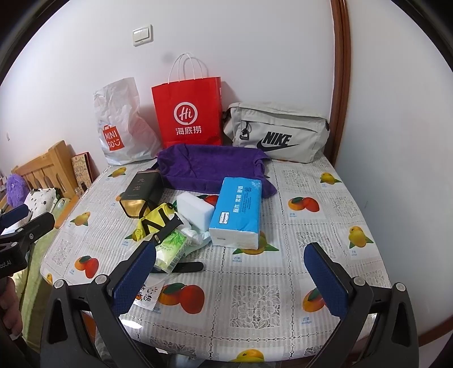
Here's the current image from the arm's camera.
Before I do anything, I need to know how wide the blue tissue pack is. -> about 3.3 in
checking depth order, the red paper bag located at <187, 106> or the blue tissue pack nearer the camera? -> the blue tissue pack
